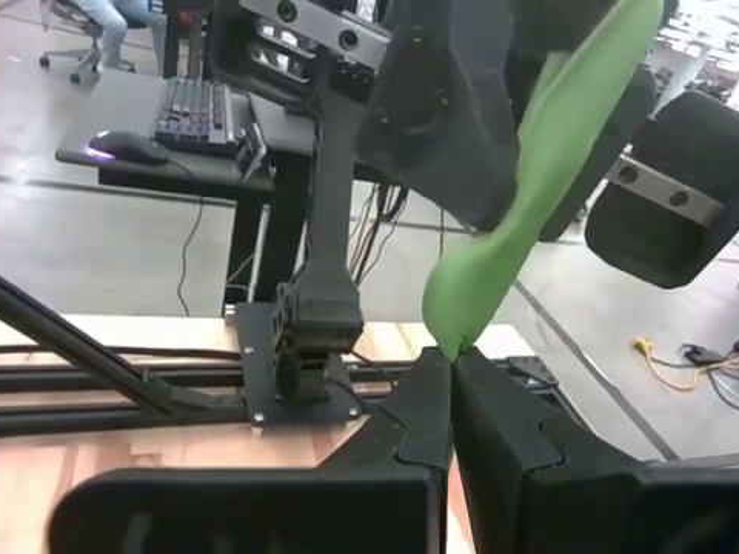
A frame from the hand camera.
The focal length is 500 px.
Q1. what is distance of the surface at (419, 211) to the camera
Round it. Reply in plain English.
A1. Roughly 3.5 m from the viewpoint.

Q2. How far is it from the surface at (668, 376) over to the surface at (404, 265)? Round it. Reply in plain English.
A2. About 1.5 m, straight-line.

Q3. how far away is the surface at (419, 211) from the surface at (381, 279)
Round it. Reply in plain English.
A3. Best guess: 1.1 m.

